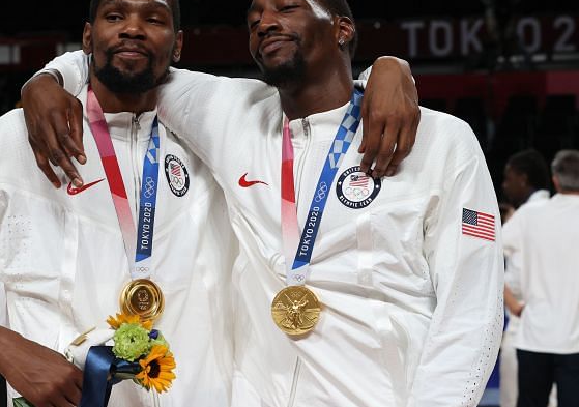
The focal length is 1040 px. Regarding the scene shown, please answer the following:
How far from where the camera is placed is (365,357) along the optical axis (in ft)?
8.84

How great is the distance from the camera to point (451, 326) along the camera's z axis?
265 centimetres

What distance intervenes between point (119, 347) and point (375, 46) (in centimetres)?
1370

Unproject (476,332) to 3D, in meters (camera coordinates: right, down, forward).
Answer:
(0.47, 0.33, 2.64)

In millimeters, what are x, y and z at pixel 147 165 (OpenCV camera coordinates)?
(-410, -111, 2978)

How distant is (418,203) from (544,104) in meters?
12.3

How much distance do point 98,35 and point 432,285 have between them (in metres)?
1.19

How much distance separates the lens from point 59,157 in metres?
2.81

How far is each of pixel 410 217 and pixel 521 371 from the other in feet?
13.3

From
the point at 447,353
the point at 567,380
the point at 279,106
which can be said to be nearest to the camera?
the point at 447,353

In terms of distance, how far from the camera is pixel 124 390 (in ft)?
9.26

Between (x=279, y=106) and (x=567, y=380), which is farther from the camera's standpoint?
(x=567, y=380)

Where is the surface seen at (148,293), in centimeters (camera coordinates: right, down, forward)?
(-38, 24, 279)

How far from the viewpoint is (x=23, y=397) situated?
2608 mm

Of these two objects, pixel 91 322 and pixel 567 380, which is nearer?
pixel 91 322

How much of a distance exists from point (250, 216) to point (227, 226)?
239 mm

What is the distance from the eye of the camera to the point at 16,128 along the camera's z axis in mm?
2942

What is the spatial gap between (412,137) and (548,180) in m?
4.70

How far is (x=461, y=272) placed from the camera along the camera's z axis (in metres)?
2.67

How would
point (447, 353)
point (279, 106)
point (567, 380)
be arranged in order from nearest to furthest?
1. point (447, 353)
2. point (279, 106)
3. point (567, 380)

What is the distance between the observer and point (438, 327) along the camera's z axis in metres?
2.65

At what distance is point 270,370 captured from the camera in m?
2.84
